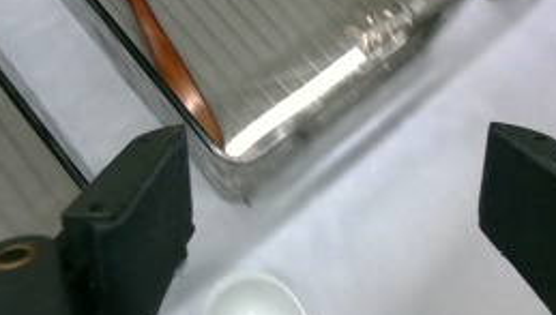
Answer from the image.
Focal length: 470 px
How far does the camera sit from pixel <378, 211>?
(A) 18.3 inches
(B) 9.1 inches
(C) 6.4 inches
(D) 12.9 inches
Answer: (B)
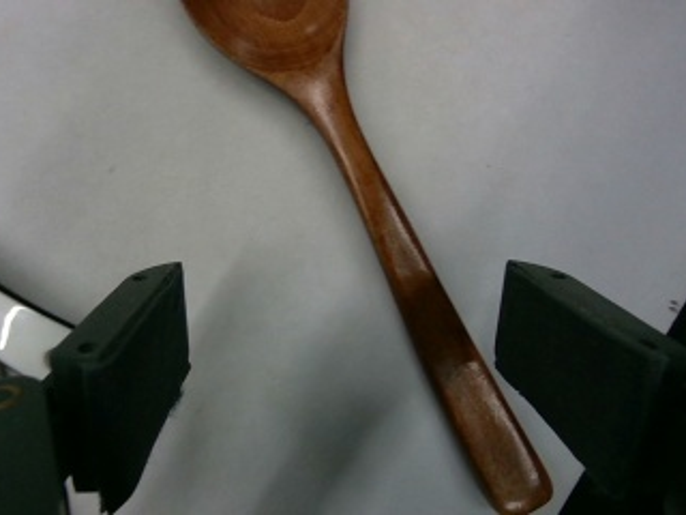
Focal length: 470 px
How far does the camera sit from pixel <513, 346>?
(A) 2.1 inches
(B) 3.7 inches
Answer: (B)
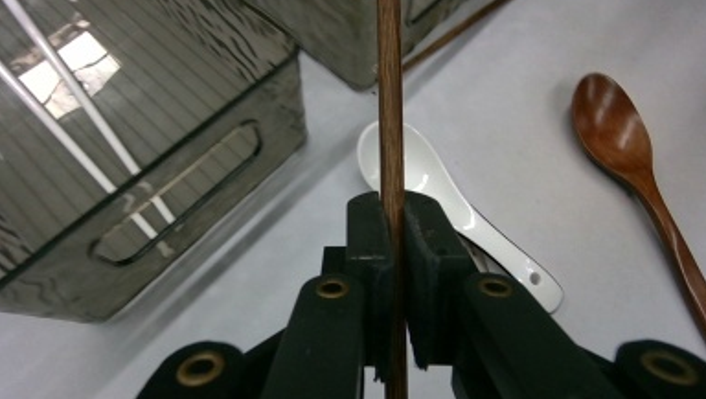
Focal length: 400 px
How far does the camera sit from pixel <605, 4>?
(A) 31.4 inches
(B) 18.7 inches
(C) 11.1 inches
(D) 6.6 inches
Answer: (C)
